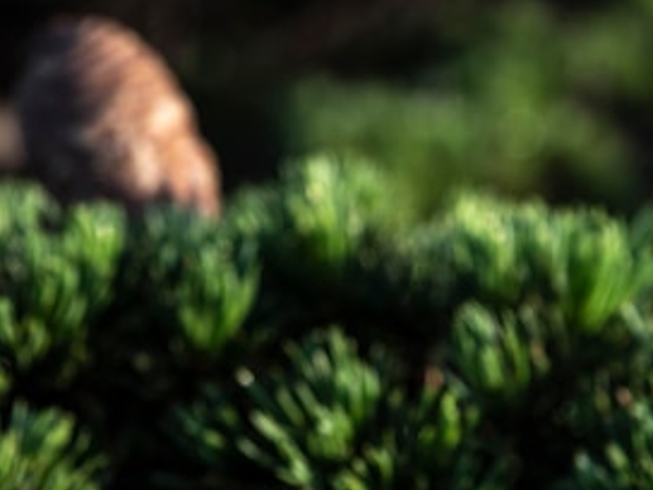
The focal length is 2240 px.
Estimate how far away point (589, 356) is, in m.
0.471
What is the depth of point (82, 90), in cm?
52.4
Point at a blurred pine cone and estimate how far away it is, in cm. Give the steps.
Location: (111, 121)
Edges: (34, 46), (214, 214)
Span in the image = sqrt((214 - 34)^2 + (214 - 46)^2) = 246 px
True span ≈ 5.8 cm
Depth = focal length * true span / span in the image = 2240 * 5.8 / 246 = 52.8 cm
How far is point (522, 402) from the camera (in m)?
0.465
